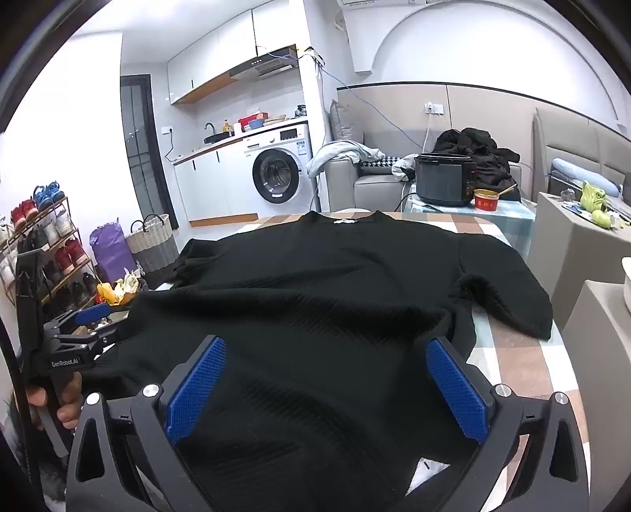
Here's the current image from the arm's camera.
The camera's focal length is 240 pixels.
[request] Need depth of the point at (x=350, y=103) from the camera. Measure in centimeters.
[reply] From the lens, the point at (x=350, y=103) is about 213.1 centimeters away.
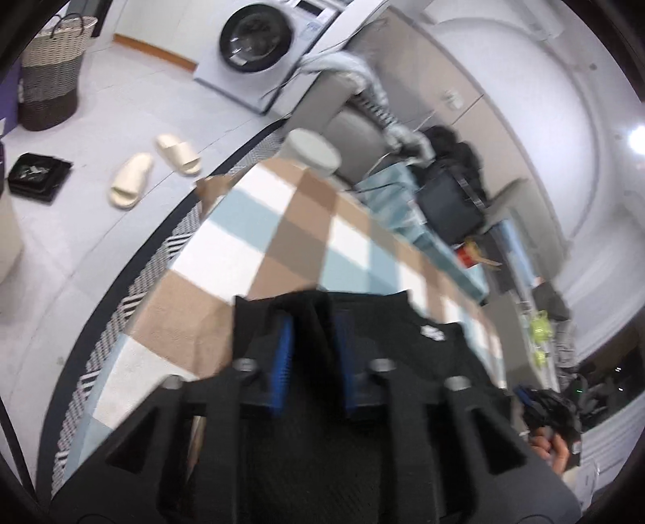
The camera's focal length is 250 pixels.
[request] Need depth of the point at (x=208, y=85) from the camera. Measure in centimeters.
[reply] From the lens, the point at (x=208, y=85) is about 146.1 centimeters away.
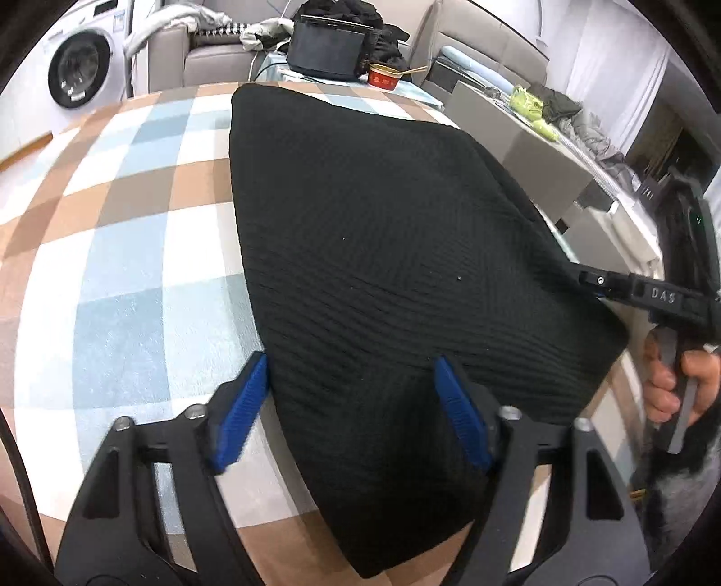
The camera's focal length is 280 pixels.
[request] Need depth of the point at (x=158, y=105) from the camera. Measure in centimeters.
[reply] From the lens, the point at (x=158, y=105) is about 26.1 centimeters away.
